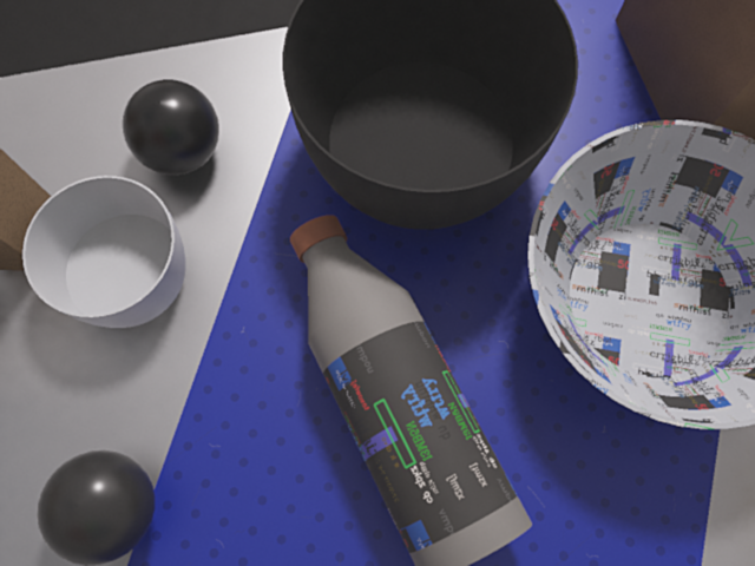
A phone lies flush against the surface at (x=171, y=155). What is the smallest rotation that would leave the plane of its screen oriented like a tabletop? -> 65 degrees
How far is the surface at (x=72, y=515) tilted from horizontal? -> 9 degrees
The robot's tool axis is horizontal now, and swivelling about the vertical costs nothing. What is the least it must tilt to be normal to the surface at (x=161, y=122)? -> 67 degrees
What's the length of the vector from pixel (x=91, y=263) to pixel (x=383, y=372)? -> 0.203 m
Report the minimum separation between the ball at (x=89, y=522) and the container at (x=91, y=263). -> 0.069 m
